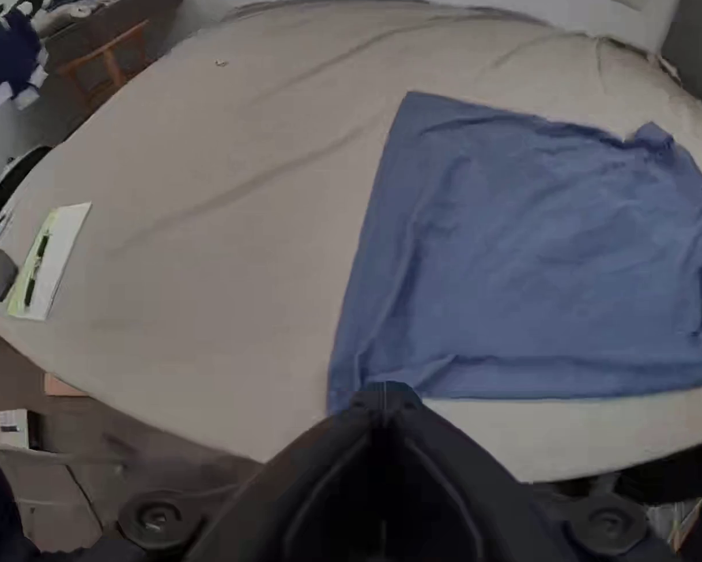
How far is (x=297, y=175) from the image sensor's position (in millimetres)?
427

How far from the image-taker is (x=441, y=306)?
31.2 cm

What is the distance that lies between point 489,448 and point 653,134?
662 mm

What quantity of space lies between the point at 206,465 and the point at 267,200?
1.020ft

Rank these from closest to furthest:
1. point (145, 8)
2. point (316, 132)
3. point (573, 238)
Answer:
point (573, 238), point (316, 132), point (145, 8)

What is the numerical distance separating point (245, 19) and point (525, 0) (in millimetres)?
1123

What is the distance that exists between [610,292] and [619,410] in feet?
0.46

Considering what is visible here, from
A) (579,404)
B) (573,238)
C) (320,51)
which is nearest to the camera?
(579,404)

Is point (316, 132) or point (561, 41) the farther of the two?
point (561, 41)

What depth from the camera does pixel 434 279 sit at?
0.33 meters

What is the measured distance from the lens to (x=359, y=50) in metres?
0.66

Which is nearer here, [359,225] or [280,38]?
[359,225]

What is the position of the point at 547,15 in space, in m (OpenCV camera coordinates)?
(0.794, -1.087, 0.873)

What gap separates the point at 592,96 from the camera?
0.54m

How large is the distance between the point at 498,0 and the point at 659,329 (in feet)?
4.48

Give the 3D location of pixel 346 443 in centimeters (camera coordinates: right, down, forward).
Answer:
(-0.2, 4.4, 8.2)

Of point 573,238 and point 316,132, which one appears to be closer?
point 573,238

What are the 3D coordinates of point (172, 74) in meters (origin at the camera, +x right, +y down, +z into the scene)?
(-0.512, -0.546, 0.701)

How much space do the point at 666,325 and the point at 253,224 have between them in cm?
52.0

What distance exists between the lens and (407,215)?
376mm

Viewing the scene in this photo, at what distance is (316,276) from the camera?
34.3 cm

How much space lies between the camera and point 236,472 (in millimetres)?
241

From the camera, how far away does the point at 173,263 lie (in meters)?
0.37
